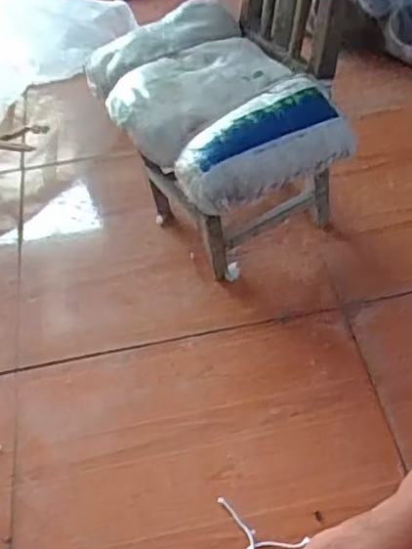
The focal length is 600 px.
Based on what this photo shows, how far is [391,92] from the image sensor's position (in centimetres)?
152.0

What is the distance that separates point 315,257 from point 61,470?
1.994 ft

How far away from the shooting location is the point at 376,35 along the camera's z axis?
1.55m

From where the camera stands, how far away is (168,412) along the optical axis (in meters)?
0.98

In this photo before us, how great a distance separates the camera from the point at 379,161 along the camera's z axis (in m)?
1.36

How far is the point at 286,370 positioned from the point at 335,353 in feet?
0.31

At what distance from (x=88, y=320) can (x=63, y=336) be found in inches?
2.05

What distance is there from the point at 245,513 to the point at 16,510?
345 millimetres

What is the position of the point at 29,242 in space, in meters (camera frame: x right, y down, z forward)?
(-0.350, -0.052, 1.301)

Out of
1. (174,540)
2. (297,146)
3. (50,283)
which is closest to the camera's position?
(174,540)

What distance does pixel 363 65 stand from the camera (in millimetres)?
1564

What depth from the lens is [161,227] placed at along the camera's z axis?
1292 mm

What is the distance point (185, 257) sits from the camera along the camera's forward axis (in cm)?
121.9

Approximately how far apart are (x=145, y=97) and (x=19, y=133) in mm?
653

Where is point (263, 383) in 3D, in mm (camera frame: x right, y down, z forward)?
(96, 185, 1000)

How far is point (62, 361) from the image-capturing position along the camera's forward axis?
3.578 ft

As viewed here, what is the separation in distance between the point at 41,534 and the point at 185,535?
0.21m

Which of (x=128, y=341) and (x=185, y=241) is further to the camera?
(x=185, y=241)

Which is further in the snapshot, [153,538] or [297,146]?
[297,146]

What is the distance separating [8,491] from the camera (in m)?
0.91

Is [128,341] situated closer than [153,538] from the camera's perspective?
No

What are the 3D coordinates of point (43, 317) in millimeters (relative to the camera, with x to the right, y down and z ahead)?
(-296, 88, 1158)

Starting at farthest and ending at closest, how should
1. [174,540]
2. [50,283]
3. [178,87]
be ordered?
[50,283]
[178,87]
[174,540]
